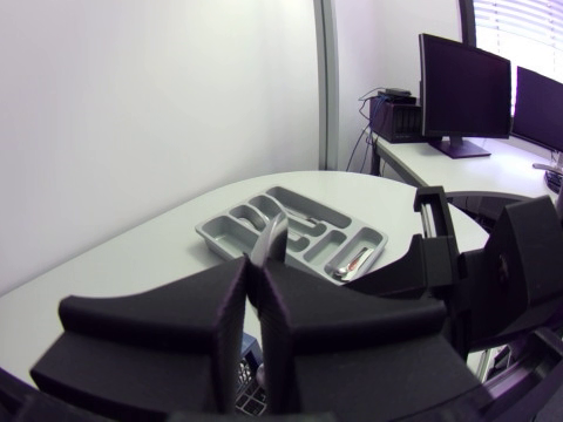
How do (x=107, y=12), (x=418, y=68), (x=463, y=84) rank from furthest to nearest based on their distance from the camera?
(x=418, y=68) → (x=463, y=84) → (x=107, y=12)

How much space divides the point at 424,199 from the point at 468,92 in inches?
47.68

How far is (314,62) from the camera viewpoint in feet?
3.573

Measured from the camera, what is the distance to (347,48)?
1.281 meters

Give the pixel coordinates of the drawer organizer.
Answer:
(218, 232)

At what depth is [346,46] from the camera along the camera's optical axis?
1266mm

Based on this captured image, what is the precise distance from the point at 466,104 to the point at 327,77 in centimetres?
72.1

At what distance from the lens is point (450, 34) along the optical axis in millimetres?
1336

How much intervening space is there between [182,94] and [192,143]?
0.528 ft

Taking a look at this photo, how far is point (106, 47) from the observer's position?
1.525 feet

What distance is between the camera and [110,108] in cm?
54.3

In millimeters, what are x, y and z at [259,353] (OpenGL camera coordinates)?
(-17, -132, -220)

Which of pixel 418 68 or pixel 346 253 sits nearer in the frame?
pixel 346 253

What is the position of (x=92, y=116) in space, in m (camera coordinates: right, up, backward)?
(-0.471, 0.232, -0.512)

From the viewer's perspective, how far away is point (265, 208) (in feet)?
2.366

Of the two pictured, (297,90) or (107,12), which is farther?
(297,90)

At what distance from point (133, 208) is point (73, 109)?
33.6cm

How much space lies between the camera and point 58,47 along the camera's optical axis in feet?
1.195
